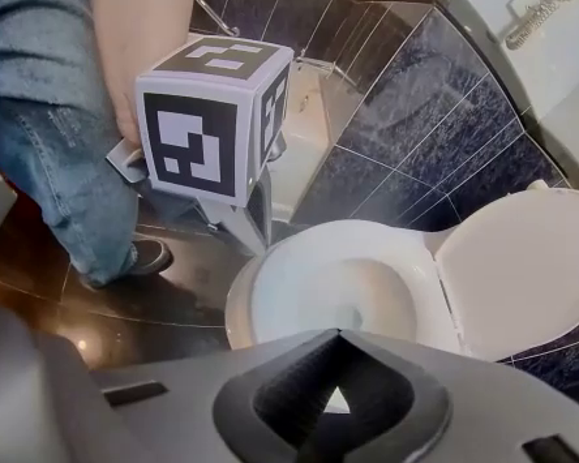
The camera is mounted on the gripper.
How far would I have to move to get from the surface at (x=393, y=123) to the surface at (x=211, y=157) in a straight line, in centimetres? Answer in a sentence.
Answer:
Measured in 3D, the distance from the surface at (x=393, y=123) to the surface at (x=211, y=157) is 51.6 centimetres.
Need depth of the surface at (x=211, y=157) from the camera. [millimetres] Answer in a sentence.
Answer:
Looking through the camera, the surface at (x=211, y=157) is about 99 millimetres away.
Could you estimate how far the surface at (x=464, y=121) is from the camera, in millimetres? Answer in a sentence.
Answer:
Relative to the camera, the surface at (x=464, y=121) sits at a depth of 377 millimetres.
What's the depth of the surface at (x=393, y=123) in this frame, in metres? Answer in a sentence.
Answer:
The camera is separated from the surface at (x=393, y=123) by 0.431 metres.
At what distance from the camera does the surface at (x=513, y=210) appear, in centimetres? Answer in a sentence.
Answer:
The depth of the surface at (x=513, y=210) is 27.2 centimetres.
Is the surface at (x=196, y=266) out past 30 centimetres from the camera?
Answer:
yes
